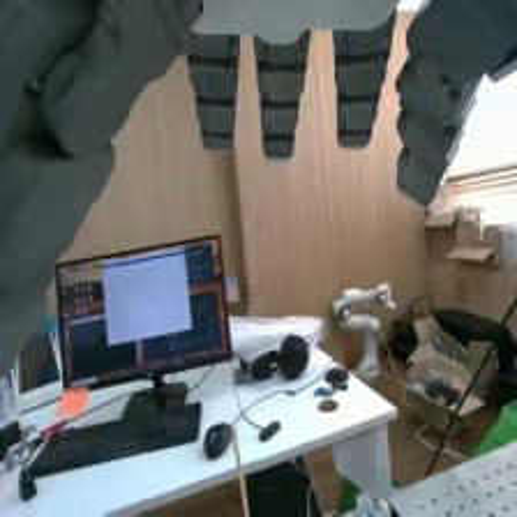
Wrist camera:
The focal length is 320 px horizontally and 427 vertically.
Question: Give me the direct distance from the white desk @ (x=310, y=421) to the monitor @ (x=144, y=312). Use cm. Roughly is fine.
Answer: 58 cm

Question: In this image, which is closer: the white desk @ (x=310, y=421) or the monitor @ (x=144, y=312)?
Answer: the white desk

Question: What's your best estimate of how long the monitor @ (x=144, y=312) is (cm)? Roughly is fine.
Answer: 53 cm

